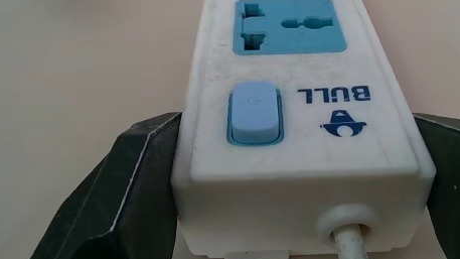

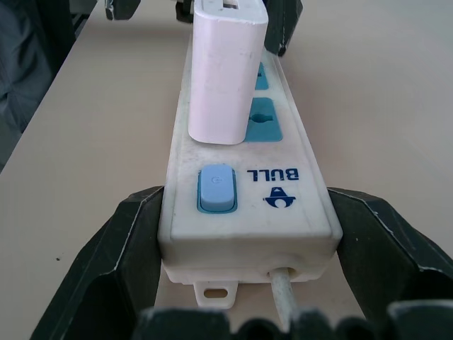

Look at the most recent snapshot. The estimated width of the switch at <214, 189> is 1.2 centimeters.
